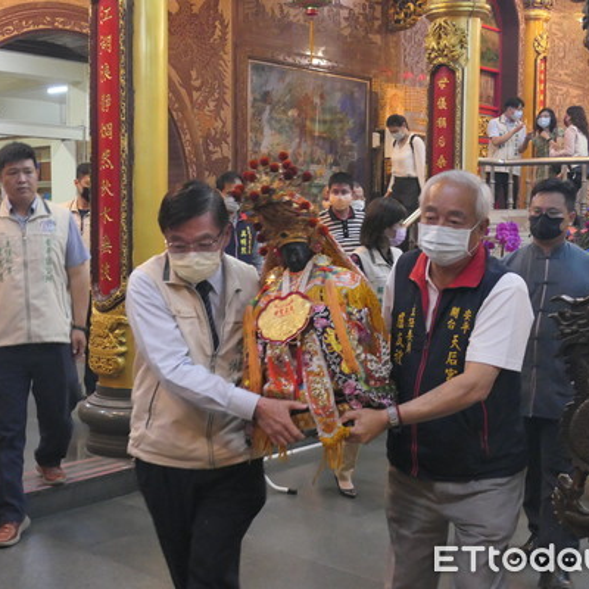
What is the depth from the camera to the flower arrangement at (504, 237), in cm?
623.4
